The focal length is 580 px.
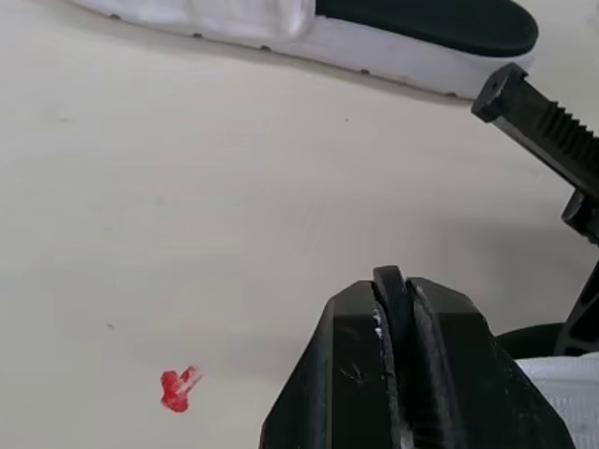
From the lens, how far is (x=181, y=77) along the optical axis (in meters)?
0.269

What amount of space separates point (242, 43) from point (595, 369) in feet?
0.765

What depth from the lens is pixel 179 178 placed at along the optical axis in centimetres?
22.3

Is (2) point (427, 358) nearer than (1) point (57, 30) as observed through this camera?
Yes

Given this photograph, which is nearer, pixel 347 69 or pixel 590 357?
pixel 590 357

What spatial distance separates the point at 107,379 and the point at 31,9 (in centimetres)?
20.8

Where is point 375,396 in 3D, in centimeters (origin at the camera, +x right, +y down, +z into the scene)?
(0.9, 2.0, 6.5)

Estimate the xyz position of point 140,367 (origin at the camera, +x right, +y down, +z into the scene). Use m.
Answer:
(-0.046, 0.041, 0.167)

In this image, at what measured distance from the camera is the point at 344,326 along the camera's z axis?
7.6 centimetres

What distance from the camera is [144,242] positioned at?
199 mm

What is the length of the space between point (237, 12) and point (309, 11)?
0.112 ft

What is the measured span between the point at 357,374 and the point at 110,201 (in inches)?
6.39

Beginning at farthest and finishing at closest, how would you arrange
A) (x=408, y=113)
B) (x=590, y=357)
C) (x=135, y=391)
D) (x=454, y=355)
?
(x=408, y=113) > (x=135, y=391) > (x=590, y=357) > (x=454, y=355)

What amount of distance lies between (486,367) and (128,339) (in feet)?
0.422

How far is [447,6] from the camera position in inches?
11.48

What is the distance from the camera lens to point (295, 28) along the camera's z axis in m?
0.277

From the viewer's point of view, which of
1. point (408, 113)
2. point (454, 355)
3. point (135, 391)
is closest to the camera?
point (454, 355)

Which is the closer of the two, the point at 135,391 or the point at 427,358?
the point at 427,358

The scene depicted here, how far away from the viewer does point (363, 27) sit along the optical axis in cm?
27.4

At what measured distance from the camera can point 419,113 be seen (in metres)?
0.276

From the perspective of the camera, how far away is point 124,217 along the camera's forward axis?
0.206 meters

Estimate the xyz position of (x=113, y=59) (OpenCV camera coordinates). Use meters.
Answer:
(-0.084, -0.075, 0.271)

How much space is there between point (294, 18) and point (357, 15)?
30 millimetres
